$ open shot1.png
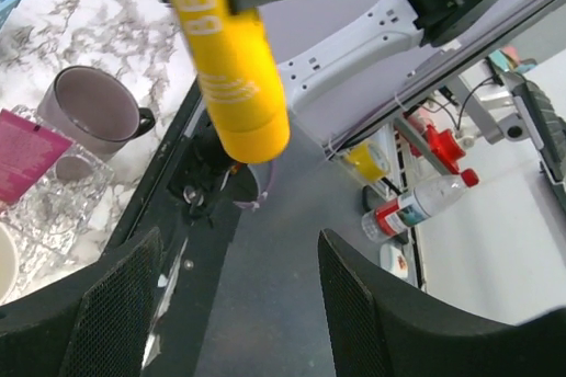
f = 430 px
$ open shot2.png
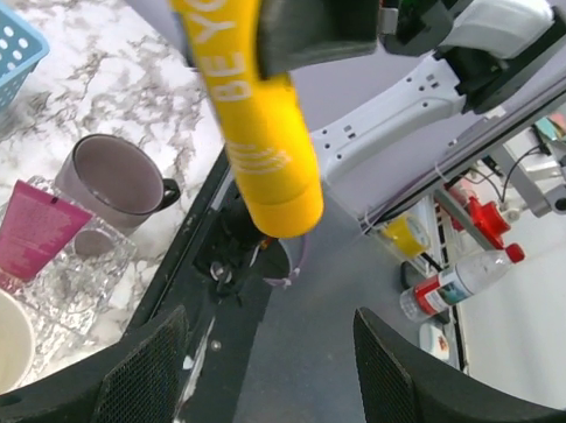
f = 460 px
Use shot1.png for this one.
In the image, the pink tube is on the left.
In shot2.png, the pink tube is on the left.
